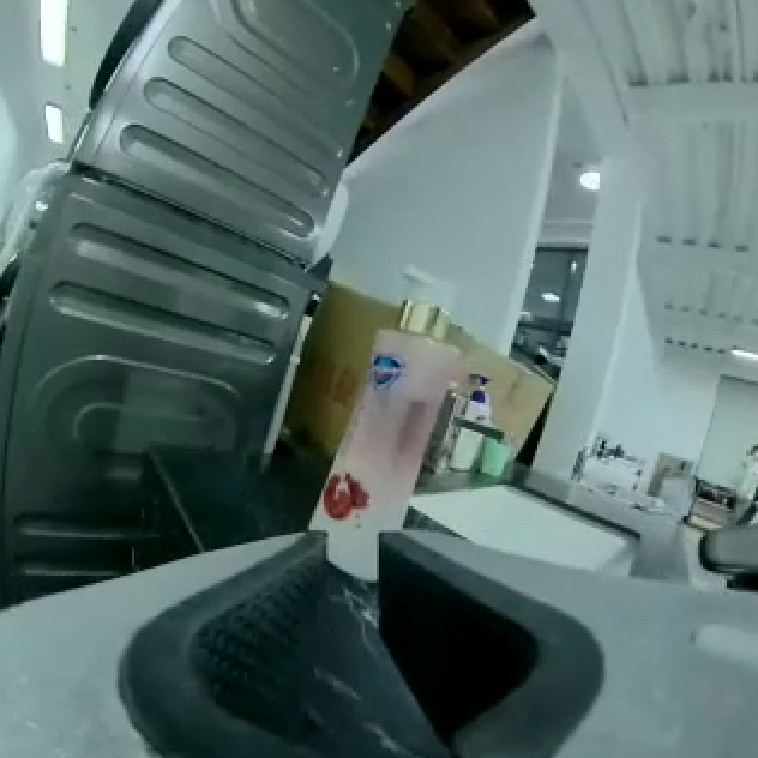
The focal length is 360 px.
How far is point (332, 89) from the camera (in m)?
0.667
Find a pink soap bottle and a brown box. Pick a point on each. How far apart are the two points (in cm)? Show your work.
Pink soap bottle: pixel (377, 468), depth ≈ 25.3 cm
Brown box: pixel (339, 346), depth ≈ 93.9 cm
Offset across the image ≈ 11.4 cm
Depth offset = 93.9 − 25.3 = 68.6 cm
Total distance = √(offset across the image² + depth offset²) = √(11.4² + 68.6²) = 69.5 cm
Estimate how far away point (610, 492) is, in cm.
140.0
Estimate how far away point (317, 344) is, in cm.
100.5
